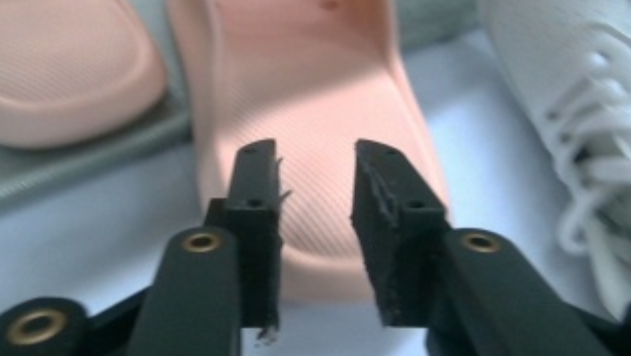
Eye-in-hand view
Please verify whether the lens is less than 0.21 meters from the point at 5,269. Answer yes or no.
yes
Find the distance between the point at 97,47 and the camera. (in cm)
18 centimeters
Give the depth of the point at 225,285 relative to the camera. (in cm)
6 centimeters
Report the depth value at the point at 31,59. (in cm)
17 centimeters
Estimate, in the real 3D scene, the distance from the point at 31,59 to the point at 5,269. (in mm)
82 millimeters
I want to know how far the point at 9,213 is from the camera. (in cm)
16 centimeters
